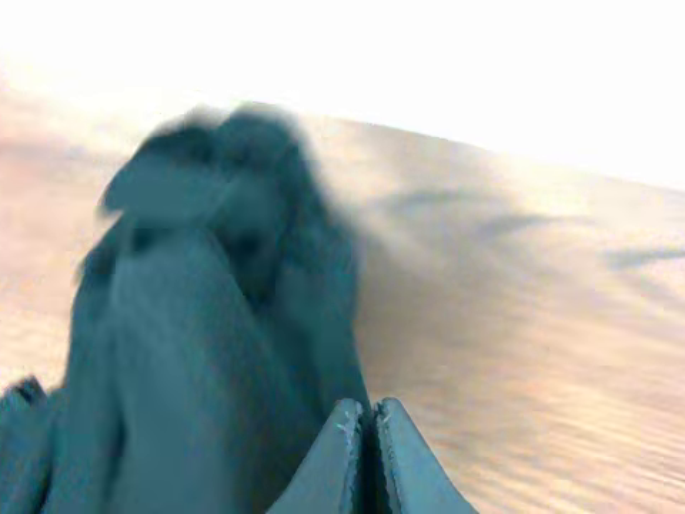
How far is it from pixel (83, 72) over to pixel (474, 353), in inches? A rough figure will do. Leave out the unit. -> 19
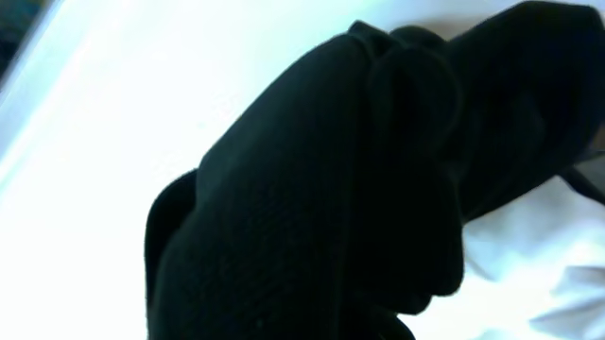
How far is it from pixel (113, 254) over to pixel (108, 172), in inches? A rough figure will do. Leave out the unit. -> 5
